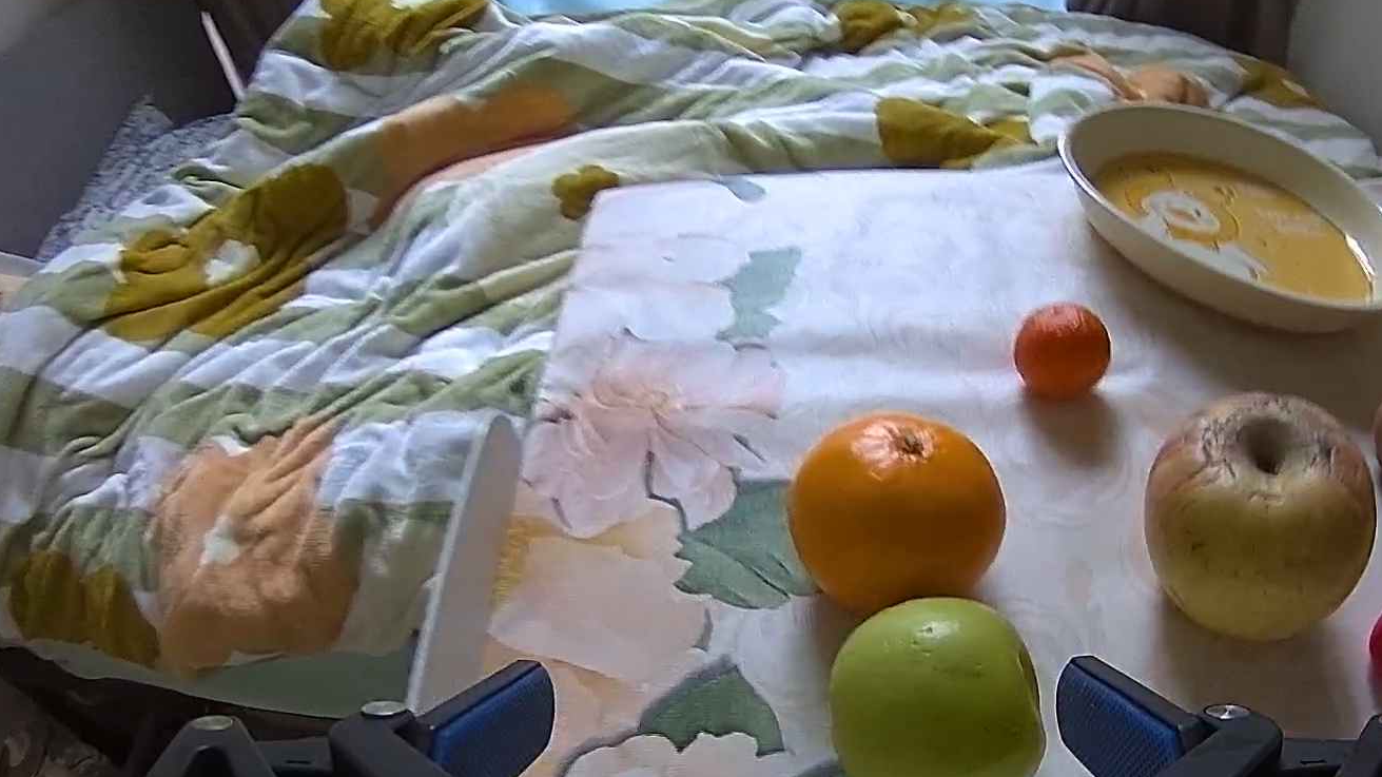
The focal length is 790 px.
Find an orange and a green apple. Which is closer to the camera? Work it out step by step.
Orange: at (895, 505), depth ≈ 19.5 cm
Green apple: at (936, 715), depth ≈ 16.0 cm
Compare the depths: 16.0 < 19.5
Closer to the camera: green apple
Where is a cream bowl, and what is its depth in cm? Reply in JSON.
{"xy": [1123, 129], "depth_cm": 38.4}
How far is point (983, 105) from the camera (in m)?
0.839
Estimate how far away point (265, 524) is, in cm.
49.2
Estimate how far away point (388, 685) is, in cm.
53.3
